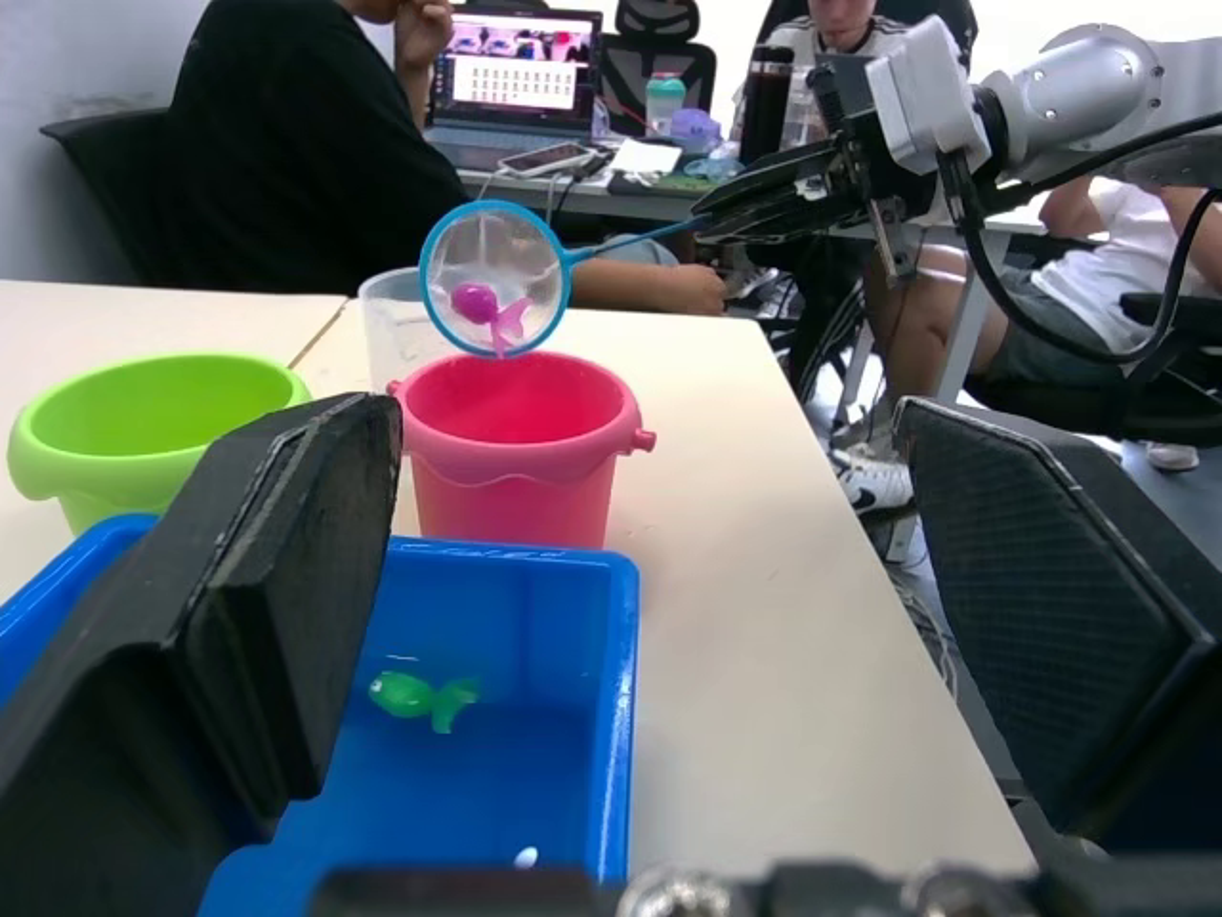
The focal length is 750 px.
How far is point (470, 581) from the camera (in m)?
0.260
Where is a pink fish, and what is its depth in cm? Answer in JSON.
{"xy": [472, 300], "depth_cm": 36.3}
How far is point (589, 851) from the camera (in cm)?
17.4
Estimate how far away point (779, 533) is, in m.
0.428
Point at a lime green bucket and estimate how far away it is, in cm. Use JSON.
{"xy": [111, 440], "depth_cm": 35.5}
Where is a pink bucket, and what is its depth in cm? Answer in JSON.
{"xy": [472, 453], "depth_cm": 30.0}
